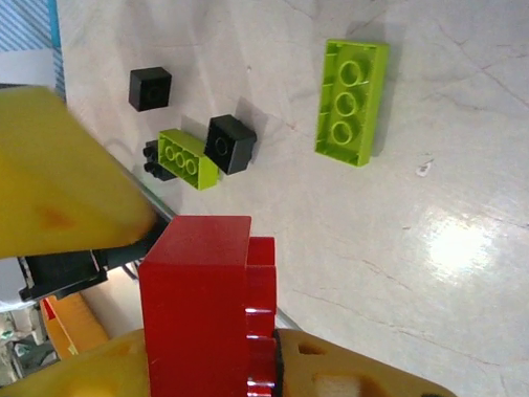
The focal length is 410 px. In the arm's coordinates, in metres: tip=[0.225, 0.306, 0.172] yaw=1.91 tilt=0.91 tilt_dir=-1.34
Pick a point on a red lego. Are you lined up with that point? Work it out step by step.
Red lego: at (204, 312)
Spot straight below the gripper: (495, 190)
Error right in the image ≈ 0.008 m, after correcting for the viewing angle (in raw pixels, the point is left of the landing spot)
Error up in the image ≈ 0.020 m, after correcting for the viewing angle (in raw pixels, the point is below the landing spot)
Image right, in the arm's axes = (cos(yaw), sin(yaw)) = (cos(1.91), sin(1.91)) = (-0.333, 0.943)
Image up, in the arm's axes = (-sin(yaw), cos(yaw)) = (-0.943, -0.333)
Move = error right × image right + error up × image up = 0.008 × (-0.333, 0.943) + 0.020 × (-0.943, -0.333) = (-0.022, 0.001) m
New position = tip + move = (0.225, 0.306) + (-0.022, 0.001) = (0.203, 0.307) m
Distance to move = √((-0.022)² + 0.001²) = 0.022 m
Lined up (within 0.02 m)? 0.022 ≥ 0.02, so no
